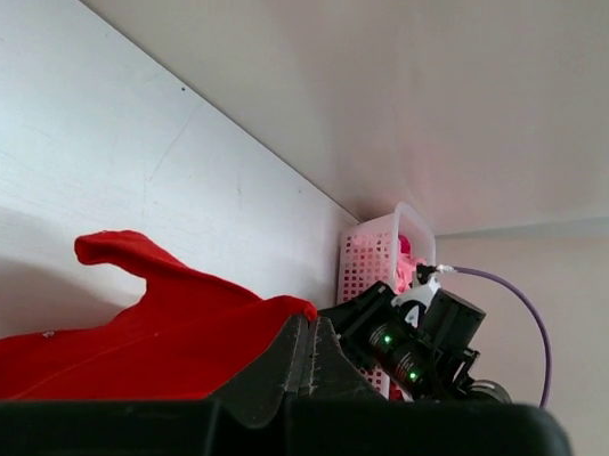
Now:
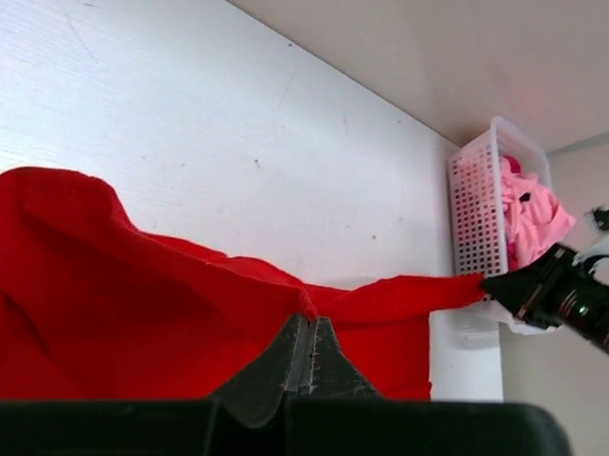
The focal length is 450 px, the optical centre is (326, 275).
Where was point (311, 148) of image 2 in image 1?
[190, 228]
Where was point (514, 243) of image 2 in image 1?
hidden
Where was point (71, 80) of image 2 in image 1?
out of view
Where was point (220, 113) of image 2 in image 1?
[58, 182]
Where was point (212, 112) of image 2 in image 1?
[44, 180]
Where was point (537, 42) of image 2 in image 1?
[461, 149]
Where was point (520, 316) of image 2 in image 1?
hidden
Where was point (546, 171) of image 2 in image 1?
[432, 254]
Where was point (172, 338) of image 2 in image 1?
out of view
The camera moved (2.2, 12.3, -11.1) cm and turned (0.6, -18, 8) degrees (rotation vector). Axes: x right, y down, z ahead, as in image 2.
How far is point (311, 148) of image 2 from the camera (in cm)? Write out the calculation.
In image 1: (190, 228)
Lens distortion: small
Corrected for the turn = (190, 228) rotated by (-0.6, 18, -8) degrees = (330, 244)
Shift in y = 244 - 148 = 96 px
Pixels from centre = 244 - 275 = -31 px
Depth = (focal length × move down - pixels from centre × move ahead) / shift = (450 × 12.3 - (-31) × (-11.1)) / 96 = (5535 - 344.1) / 96 = 5190.9 / 96 = 54.1 cm
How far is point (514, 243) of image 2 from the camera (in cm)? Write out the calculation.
In image 1: hidden, so can't triangulate
Estimated depth ≈ 73.0 cm
